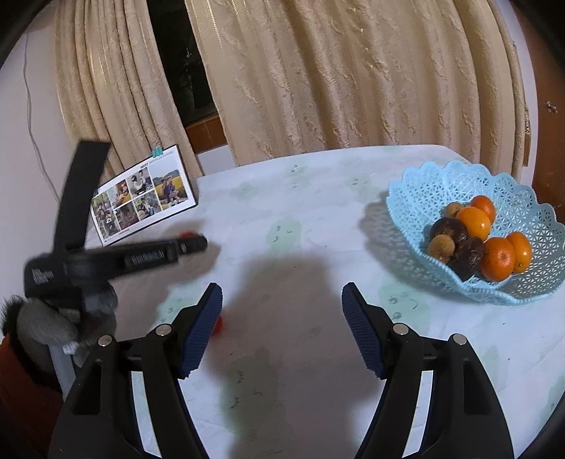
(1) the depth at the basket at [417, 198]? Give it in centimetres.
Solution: Roughly 21.4 cm from the viewpoint.
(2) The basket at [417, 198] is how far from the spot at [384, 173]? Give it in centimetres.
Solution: Estimated: 14.6 cm.
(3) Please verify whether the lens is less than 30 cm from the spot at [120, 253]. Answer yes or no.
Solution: Yes.
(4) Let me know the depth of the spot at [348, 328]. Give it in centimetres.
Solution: The depth is 15.1 cm.
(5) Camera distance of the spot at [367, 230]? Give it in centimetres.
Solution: It's 24.0 cm away.
